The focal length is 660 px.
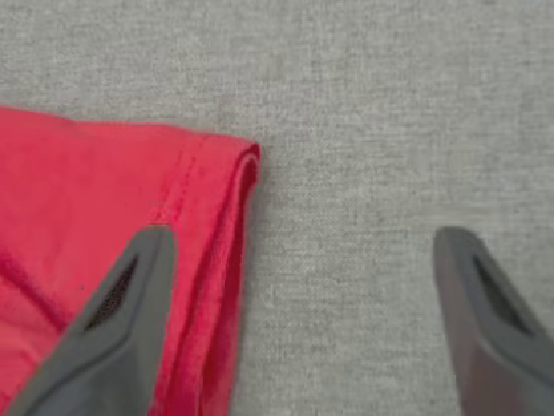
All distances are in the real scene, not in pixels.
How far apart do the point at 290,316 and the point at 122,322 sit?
0.090 metres

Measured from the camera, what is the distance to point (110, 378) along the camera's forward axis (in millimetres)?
79

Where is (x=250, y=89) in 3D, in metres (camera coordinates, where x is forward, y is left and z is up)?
(0.188, 0.008, 0.035)

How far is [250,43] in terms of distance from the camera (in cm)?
19.3

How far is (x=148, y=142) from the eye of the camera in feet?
0.600

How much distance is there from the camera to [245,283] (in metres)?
0.175

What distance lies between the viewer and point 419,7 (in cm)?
18.4

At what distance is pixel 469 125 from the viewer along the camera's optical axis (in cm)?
17.2

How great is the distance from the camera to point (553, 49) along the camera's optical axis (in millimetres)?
173

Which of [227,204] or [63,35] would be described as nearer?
[227,204]

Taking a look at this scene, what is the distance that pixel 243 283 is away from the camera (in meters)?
0.175

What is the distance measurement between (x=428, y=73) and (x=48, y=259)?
11.7cm

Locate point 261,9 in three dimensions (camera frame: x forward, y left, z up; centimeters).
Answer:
(19.5, 0.5, 6.0)

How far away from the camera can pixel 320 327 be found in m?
0.169

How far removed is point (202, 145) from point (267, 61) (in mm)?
33

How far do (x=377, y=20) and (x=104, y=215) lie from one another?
95 millimetres

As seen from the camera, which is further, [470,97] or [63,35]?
[63,35]

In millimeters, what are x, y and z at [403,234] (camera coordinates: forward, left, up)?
(169, -33, -7)

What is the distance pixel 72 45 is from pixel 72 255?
0.073 metres
